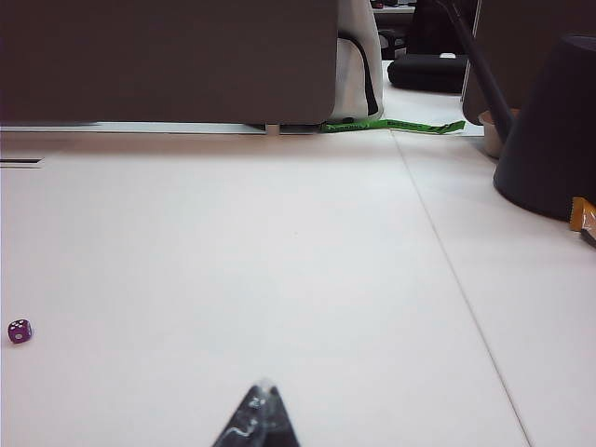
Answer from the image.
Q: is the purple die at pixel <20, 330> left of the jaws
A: Yep
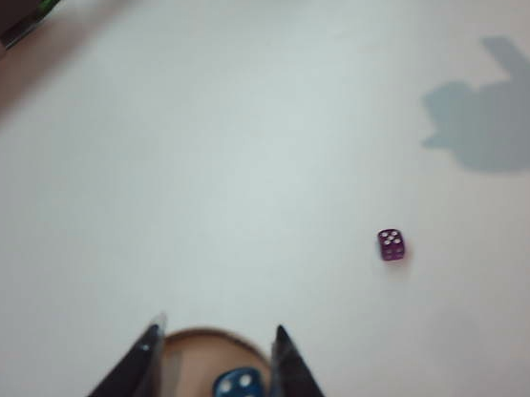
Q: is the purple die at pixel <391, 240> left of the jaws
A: Nope
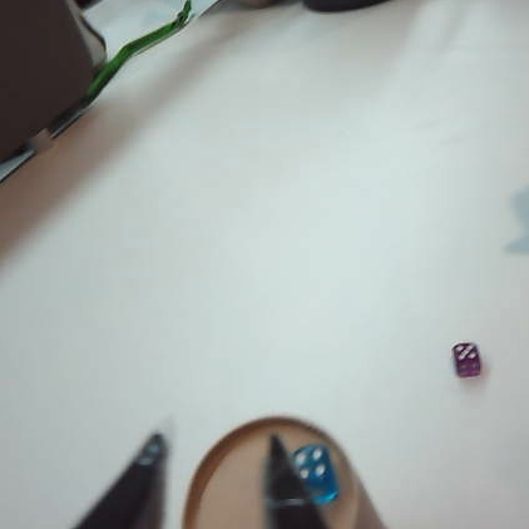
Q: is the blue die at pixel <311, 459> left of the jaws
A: Nope
